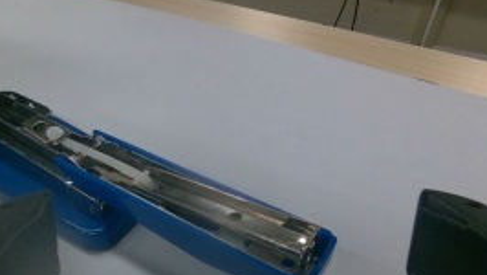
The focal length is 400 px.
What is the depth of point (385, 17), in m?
1.25
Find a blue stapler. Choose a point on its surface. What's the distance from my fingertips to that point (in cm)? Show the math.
Where the fingertips would meet: at (228, 204), depth: about 11.2 cm
Blue stapler: at (19, 151), depth: about 18.6 cm
Ahead = object depth - fingertip depth = 18.6 - 11.2 = 7.4 cm
Right of the fingertips: about -9.2 cm
Down from the fingertips: about -2.0 cm
Straight-line distance = sqrt(ahead^2 + right^2 + down^2) = sqrt(7.4^2 + (-9.2)^2 + (-2.0)^2) = 12.0 cm
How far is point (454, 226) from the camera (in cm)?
8.0
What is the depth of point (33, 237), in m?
0.08
